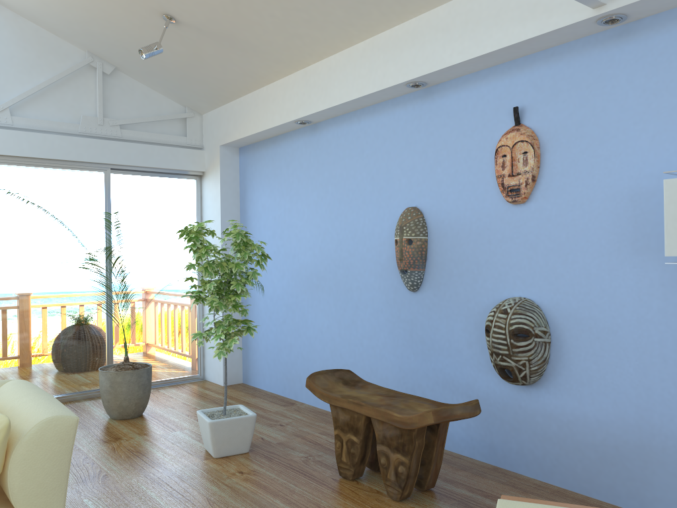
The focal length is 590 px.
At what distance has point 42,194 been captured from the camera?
4.79m

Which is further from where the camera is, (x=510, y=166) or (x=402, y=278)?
(x=402, y=278)

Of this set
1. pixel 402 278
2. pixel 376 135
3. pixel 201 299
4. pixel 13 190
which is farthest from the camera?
pixel 13 190

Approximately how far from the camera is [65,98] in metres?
4.93

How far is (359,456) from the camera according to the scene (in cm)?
301

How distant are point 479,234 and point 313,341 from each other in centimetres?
181

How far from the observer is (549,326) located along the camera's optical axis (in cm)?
297

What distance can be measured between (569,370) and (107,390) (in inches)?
124

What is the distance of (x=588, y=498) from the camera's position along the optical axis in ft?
9.16

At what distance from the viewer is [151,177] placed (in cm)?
540

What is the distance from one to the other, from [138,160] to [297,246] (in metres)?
1.71

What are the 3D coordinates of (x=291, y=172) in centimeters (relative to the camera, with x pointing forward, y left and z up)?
(479, 38, 66)

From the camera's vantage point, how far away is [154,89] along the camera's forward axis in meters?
5.39

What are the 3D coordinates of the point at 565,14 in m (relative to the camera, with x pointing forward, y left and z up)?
(2.66, -1.03, 1.09)

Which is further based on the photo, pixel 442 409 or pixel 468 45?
pixel 468 45

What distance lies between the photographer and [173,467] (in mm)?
3285

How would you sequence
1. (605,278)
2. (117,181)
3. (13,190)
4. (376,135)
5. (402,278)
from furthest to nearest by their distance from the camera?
(117,181)
(13,190)
(376,135)
(402,278)
(605,278)

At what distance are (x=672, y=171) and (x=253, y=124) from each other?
11.1 feet

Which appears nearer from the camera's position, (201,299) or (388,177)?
(201,299)

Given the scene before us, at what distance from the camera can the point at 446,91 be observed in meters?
3.49

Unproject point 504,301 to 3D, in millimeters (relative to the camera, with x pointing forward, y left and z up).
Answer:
(3090, -873, -253)

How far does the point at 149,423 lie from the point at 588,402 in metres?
2.94

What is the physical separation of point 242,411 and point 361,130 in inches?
80.3
